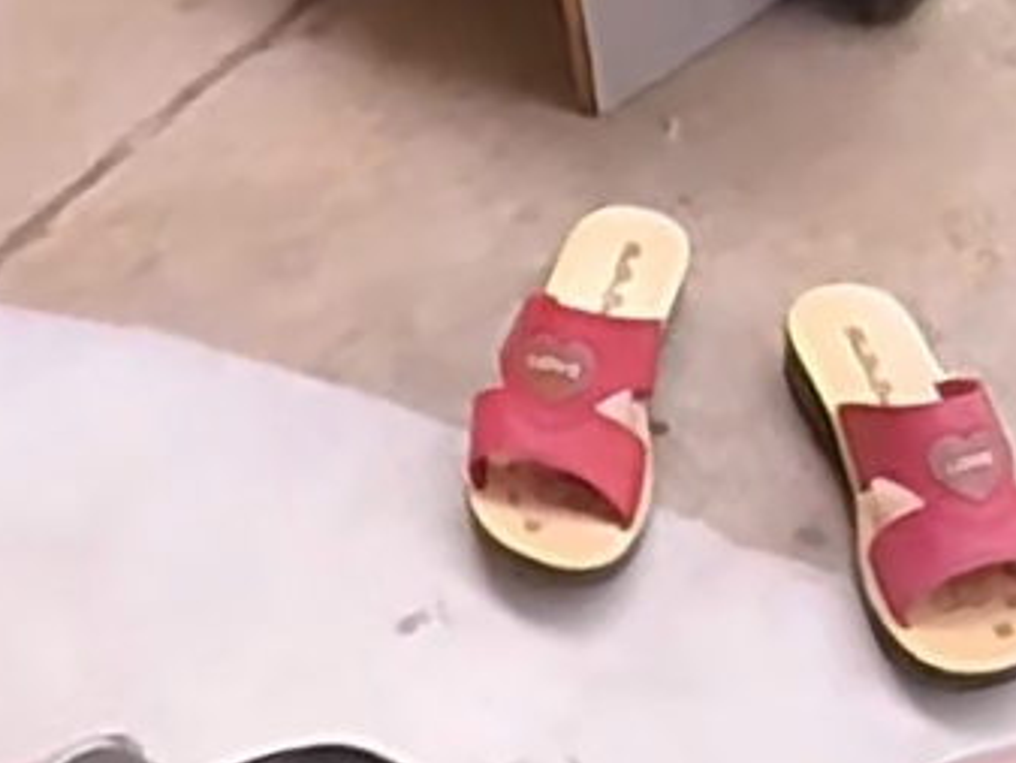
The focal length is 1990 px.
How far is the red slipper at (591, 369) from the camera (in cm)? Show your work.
Edges: (612, 205), (554, 574)
True span parallel to the image plane ≈ 18.3 cm
Apparent span = √((612 − 554)² + (574 − 205)²) = 374 px
Depth = focal length × true span / apparent span = 1990 × 18.3 / 374 = 97.4 cm
